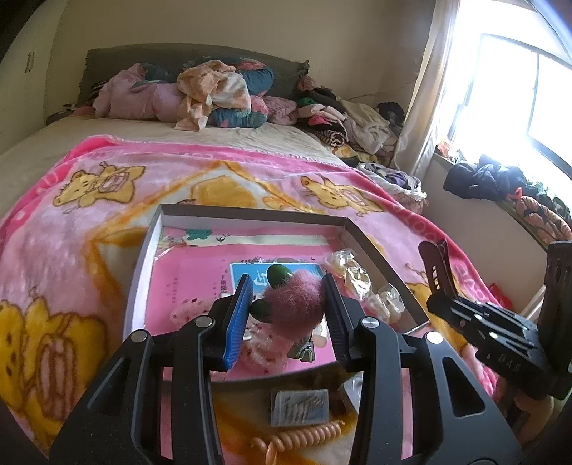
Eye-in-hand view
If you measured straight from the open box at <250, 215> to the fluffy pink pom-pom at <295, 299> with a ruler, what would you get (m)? ~0.229 metres
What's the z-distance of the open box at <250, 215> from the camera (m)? ~0.315 metres
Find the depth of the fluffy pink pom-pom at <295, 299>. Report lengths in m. ~0.099 metres
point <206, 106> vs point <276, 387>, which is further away point <206, 106>
